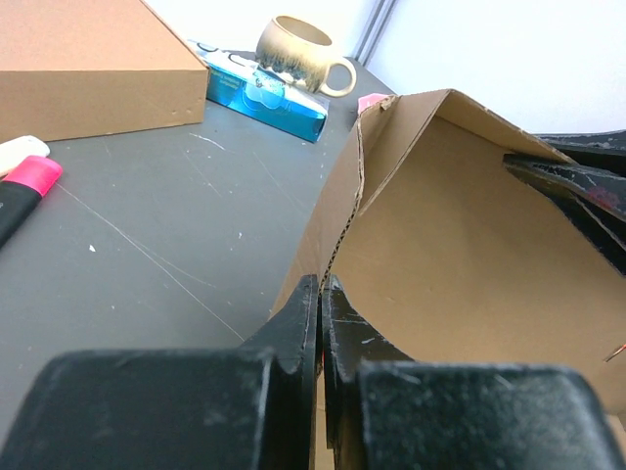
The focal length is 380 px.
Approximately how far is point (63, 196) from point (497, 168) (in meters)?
0.31

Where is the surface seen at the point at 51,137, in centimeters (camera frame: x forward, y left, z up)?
(32.2, 22.8, 8.4)

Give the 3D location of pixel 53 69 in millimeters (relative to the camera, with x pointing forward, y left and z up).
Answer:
(293, 206, 129)

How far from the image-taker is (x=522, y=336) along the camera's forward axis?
0.854 ft

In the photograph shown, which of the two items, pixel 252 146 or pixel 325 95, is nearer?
pixel 252 146

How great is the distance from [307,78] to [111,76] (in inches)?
9.55

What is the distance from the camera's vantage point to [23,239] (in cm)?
25.8

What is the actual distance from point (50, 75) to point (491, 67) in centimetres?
62.8

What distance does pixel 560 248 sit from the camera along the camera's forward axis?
0.22 metres

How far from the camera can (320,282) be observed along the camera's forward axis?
13.2cm

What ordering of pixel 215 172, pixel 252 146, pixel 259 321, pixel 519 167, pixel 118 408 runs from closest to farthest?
pixel 118 408 < pixel 519 167 < pixel 259 321 < pixel 215 172 < pixel 252 146

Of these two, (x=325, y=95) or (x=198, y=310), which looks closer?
(x=198, y=310)

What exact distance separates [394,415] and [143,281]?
0.27 m

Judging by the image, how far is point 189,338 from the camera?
0.26 m

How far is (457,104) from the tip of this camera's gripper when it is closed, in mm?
94

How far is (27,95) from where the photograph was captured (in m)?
0.29

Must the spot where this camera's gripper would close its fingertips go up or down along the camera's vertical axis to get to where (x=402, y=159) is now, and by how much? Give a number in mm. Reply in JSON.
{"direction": "up", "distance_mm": 50}

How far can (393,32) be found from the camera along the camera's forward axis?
29.87 inches

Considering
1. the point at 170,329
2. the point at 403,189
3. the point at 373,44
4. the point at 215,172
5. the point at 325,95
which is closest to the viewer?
the point at 403,189

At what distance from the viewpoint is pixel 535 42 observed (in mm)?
583

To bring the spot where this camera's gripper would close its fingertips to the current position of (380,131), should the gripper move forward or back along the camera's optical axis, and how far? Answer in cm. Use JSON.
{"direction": "forward", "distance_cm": 2.8}

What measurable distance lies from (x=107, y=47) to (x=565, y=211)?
38.3 cm

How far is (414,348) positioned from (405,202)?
0.11 m

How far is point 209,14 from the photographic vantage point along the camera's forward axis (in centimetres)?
55.4

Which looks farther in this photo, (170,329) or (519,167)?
(170,329)

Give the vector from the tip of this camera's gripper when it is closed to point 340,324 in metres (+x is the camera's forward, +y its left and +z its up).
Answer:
(-0.055, -0.005, -0.003)

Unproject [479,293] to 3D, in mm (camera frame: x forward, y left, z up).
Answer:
(256, -109, -39)
